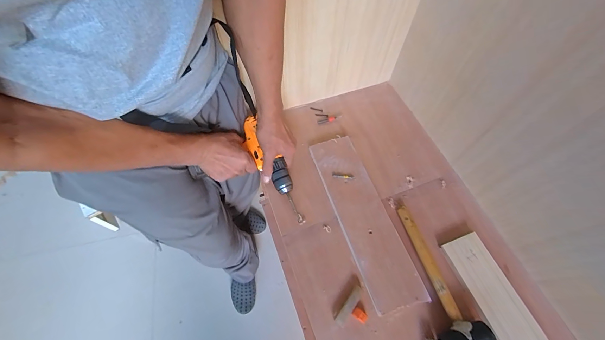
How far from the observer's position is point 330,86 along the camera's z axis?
69.5cm

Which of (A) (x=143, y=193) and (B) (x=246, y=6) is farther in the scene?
(A) (x=143, y=193)

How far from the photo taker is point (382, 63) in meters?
0.693

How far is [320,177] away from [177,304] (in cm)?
89.7

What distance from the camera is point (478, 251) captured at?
1.678 feet

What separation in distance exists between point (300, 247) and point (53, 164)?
0.401 m

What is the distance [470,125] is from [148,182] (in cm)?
64.6

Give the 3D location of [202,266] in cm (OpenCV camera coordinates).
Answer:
(-43.9, 42.4, 115.1)

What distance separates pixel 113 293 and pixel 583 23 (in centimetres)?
176.9

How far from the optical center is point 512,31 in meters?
0.413

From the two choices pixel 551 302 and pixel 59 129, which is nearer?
pixel 59 129

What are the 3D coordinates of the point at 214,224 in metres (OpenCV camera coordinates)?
(-0.205, 0.126, 0.612)

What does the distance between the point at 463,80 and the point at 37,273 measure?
182.0 centimetres

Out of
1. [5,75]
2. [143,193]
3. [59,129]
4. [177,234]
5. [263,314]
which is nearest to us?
[5,75]

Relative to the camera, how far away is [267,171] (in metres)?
0.554

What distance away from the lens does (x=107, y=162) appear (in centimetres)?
35.4

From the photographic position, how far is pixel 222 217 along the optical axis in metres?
0.651

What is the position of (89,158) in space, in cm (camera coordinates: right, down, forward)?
(-26.8, -1.5, 33.3)

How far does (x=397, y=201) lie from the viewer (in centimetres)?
58.2

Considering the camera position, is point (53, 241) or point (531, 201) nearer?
point (531, 201)

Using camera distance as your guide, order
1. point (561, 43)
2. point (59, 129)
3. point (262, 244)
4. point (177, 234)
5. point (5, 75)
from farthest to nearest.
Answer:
point (262, 244), point (177, 234), point (561, 43), point (59, 129), point (5, 75)

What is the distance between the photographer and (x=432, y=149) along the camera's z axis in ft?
2.148

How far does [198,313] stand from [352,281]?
845 mm
